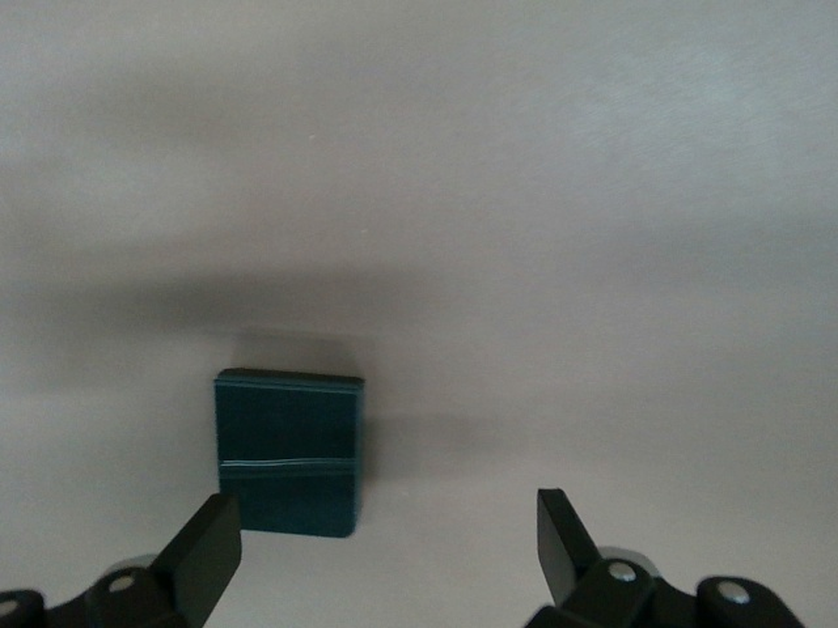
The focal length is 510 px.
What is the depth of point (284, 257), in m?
0.24
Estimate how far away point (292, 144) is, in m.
0.23
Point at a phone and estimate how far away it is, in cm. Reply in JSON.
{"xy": [290, 452], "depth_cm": 24.6}
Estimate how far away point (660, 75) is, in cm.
21.6
